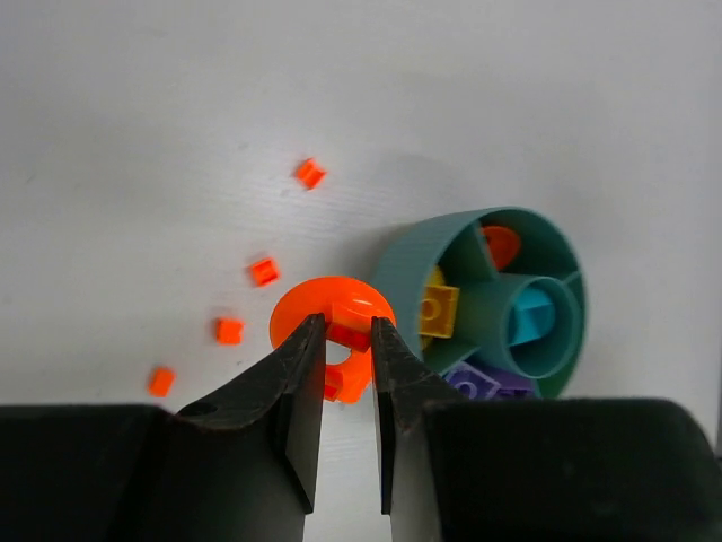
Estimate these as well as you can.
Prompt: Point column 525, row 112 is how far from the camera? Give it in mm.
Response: 409 millimeters.

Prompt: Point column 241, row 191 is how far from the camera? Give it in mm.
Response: 299 millimeters.

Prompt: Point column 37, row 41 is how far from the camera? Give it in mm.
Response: 245 millimeters.

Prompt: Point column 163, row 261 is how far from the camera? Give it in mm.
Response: 279 millimeters.

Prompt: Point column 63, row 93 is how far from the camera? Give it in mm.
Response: 252 millimeters.

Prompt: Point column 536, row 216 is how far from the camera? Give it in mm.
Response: 294 millimeters.

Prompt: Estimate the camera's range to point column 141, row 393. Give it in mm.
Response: 277 millimeters.

